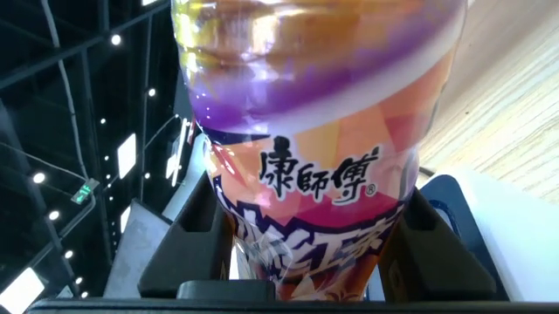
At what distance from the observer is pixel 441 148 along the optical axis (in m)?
0.282

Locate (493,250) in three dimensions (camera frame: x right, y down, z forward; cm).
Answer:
(7.8, 3.4, 10.1)

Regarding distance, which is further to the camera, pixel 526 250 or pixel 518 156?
pixel 518 156

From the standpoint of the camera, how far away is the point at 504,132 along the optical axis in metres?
0.216

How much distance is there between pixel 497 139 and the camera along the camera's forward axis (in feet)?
0.720

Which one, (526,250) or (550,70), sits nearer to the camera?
(526,250)

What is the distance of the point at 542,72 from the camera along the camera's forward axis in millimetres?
206

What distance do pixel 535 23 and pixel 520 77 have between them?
0.051 metres

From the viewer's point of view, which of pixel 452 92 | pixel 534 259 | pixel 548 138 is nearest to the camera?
pixel 534 259

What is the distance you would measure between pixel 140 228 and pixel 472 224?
0.766m

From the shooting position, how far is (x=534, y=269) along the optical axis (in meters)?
0.091

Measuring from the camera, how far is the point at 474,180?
4.66 inches

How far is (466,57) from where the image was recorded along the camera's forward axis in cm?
30.7

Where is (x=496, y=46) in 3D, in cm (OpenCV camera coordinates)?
(20.8, -10.4, 26.6)

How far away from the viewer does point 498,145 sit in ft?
0.711

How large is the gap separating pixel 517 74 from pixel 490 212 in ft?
0.610

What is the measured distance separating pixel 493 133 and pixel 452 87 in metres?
0.103

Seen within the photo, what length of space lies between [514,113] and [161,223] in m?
0.690

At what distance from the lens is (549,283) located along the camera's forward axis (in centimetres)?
8.8

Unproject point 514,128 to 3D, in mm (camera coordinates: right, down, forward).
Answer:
(175, -20, 207)

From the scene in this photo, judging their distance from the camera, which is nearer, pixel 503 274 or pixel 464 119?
pixel 503 274

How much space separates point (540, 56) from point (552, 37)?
0.015m

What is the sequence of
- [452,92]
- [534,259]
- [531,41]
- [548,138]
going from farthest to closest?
1. [452,92]
2. [531,41]
3. [548,138]
4. [534,259]
